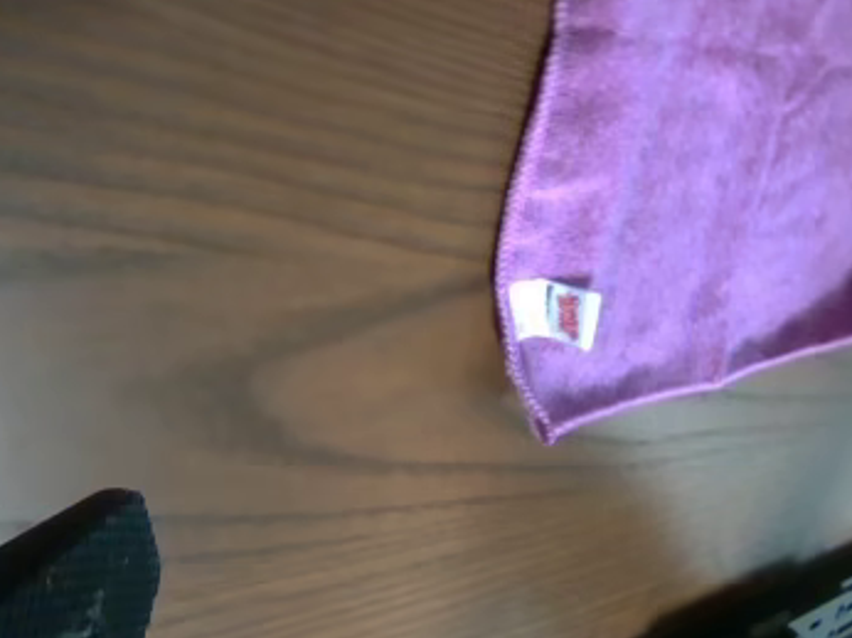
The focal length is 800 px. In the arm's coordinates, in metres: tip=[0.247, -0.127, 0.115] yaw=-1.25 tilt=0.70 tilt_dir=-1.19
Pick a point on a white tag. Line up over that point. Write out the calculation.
White tag: pixel (552, 309)
Spot straight below the gripper: (151, 214)
Error right in the image ≈ 0.118 m
Error up in the image ≈ -0.060 m
Image right, in the arm's axes = (cos(yaw), sin(yaw)) = (cos(-1.25), sin(-1.25)) = (0.315, -0.949)
Image up, in the arm's axes = (-sin(yaw), cos(yaw)) = (0.949, 0.315)
Move = error right * image right + error up * image up = 0.118 * (0.315, -0.949) + (-0.060) * (0.949, 0.315) = (-0.020, -0.131) m
Target = tip + move = (0.247, -0.127) + (-0.020, -0.131) = (0.227, -0.258) m
Length of the move = sqrt((-0.020)^2 + (-0.131)^2) = 0.133 m
Lined up already (within 0.02 m)? 0.133 >= 0.02, so no
